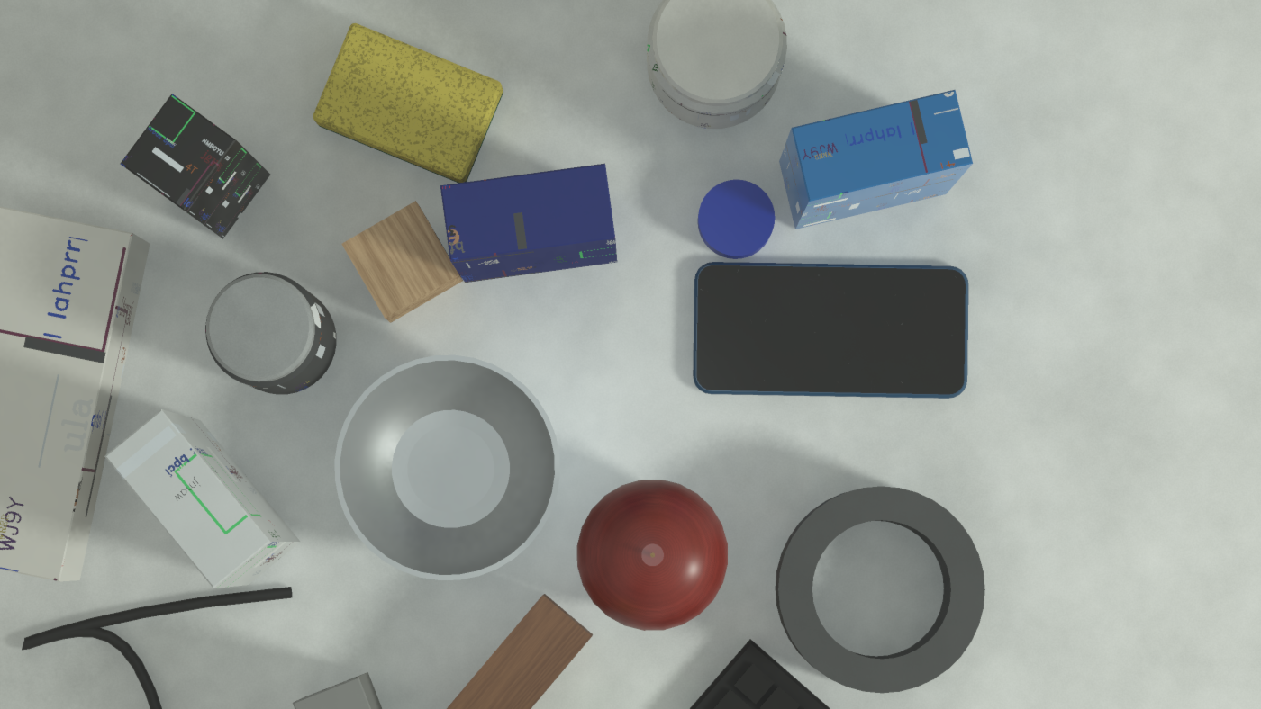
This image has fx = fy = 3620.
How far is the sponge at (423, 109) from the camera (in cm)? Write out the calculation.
Real size ≈ 9.3 cm
Edge pixels: (330, 72), (485, 134)
Size in pixels = √((485 - 330)² + (134 - 72)²) = 167 px
Distance from the camera = focal length × real size / size in pixels = 3620 × 9.3 / 167 = 201.6 cm
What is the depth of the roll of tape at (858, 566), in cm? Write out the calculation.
Real size ≈ 11.4 cm
Edge pixels: (807, 515), (954, 662)
Size in pixels = √((954 - 807)² + (662 - 515)²) = 208 px
Distance from the camera = focal length × real size / size in pixels = 3620 × 11.4 / 208 = 198.4 cm
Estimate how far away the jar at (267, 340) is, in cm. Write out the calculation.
Real size ≈ 5.9 cm
Edge pixels: (246, 383), (296, 282)
Size in pixels = √((296 - 246)² + (383 - 282)²) = 113 px
Distance from the camera = focal length × real size / size in pixels = 3620 × 5.9 / 113 = 189.0 cm
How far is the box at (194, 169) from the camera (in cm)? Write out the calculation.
Real size ≈ 4.5 cm
Edge pixels: (172, 200), (223, 131)
Size in pixels = √((223 - 172)² + (200 - 131)²) = 86 px
Distance from the camera = focal length × real size / size in pixels = 3620 × 4.5 / 86 = 189.4 cm
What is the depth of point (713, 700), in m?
2.012
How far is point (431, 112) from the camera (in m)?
2.014
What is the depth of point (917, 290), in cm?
203.0
